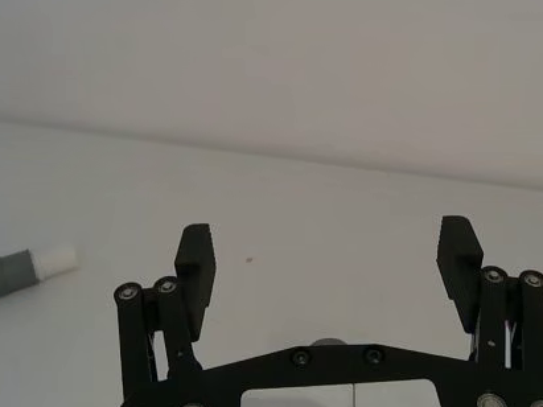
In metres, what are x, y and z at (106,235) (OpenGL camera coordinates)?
(-0.124, -0.024, -0.403)

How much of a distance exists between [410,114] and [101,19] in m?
0.291

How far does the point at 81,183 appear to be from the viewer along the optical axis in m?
0.459

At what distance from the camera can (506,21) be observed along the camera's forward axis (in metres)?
0.384

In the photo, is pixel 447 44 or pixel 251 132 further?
pixel 251 132

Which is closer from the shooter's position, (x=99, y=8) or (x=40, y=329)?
(x=40, y=329)

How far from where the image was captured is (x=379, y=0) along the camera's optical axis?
39.9cm

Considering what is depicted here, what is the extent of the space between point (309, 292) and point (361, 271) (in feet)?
0.139

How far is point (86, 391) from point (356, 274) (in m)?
0.185

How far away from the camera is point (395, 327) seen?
0.330m

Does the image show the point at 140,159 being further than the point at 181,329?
Yes

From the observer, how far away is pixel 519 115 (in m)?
0.423

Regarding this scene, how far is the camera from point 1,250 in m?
0.390

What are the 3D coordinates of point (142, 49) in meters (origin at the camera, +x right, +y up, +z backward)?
(-0.118, 0.142, -0.479)

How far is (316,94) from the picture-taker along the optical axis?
0.460m

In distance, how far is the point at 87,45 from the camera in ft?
1.615

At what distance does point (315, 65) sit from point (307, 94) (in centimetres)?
2.9

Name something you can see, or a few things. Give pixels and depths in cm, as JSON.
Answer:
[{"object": "grey cuff", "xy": [0, 272], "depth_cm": 34.8}]
